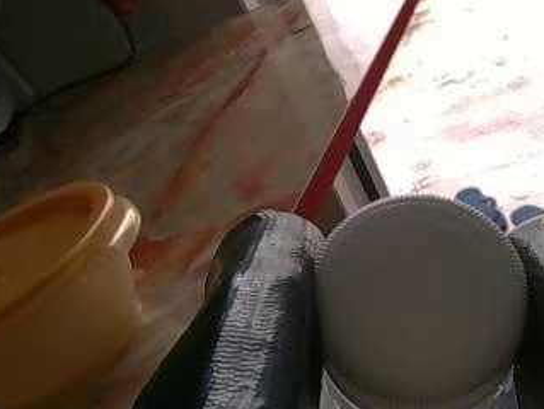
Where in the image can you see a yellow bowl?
(9, 290)

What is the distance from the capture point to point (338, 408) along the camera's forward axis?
0.099 m

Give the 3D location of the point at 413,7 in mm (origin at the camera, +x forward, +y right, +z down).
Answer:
(647, 136, -190)

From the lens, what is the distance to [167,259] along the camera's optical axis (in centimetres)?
40.2

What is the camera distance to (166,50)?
35.73 inches

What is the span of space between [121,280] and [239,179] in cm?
13.9

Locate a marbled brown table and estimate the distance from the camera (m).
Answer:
[181, 137], 0.583 m

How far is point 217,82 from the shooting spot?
26.58 inches

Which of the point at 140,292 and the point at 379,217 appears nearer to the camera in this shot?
the point at 379,217

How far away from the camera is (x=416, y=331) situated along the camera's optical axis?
82 mm

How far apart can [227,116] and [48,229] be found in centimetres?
23.1

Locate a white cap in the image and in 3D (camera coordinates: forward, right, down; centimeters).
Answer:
(422, 309), at (8.3, 1.9, 1.3)

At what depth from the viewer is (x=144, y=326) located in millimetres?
351

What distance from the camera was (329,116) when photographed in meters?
0.471

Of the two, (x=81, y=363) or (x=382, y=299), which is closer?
(x=382, y=299)

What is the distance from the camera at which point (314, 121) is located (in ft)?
1.552

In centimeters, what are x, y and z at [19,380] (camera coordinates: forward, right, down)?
(31.2, -10.7, 7.6)

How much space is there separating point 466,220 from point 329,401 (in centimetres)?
3.3

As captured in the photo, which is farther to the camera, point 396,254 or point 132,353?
point 132,353

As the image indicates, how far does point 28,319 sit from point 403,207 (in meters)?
0.241
